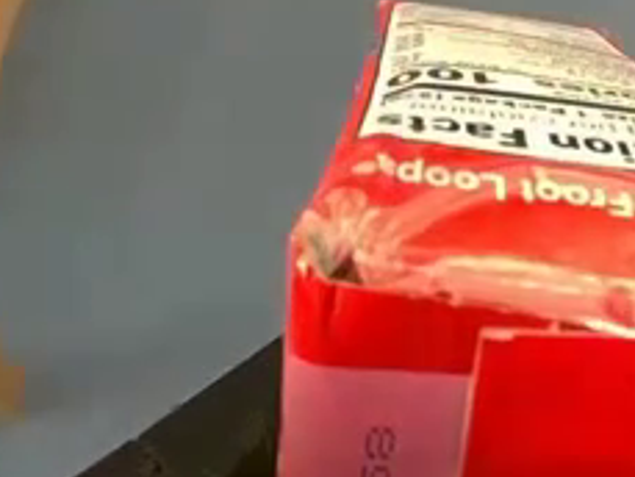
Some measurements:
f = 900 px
The distance between the lens and the surface at (539,248) is 6.2 cm.
The distance between the lens and the surface at (142,397) is 36.6 cm.
The distance between the lens and the surface at (558,126) is 8.7 cm.
The distance between the lens and the surface at (608,142) is 8.4 cm.
The distance between the lens and the surface at (278,395) is 8.6 cm.
